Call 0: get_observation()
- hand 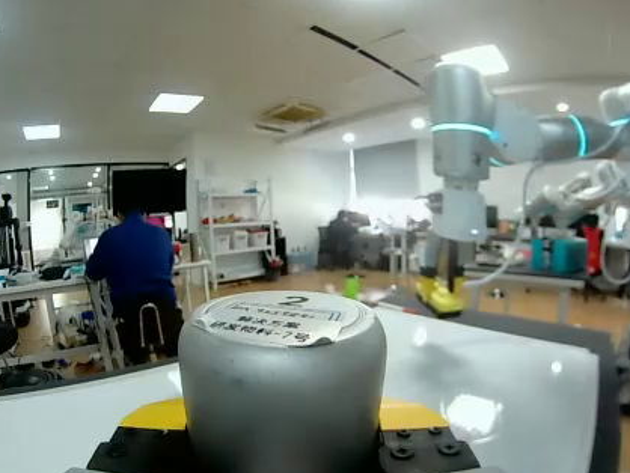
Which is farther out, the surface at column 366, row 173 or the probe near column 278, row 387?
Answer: the surface at column 366, row 173
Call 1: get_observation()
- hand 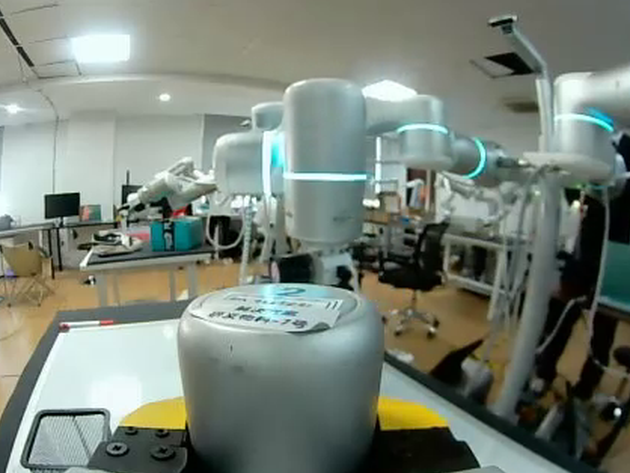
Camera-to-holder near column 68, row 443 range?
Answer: 0.23 m
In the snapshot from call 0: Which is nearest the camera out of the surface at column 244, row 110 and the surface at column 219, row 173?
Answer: the surface at column 244, row 110
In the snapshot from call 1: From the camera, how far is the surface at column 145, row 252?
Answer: 1.53 m
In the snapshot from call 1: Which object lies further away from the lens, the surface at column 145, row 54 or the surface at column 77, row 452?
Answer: the surface at column 145, row 54
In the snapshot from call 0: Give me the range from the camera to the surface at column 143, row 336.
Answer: 1.50 m
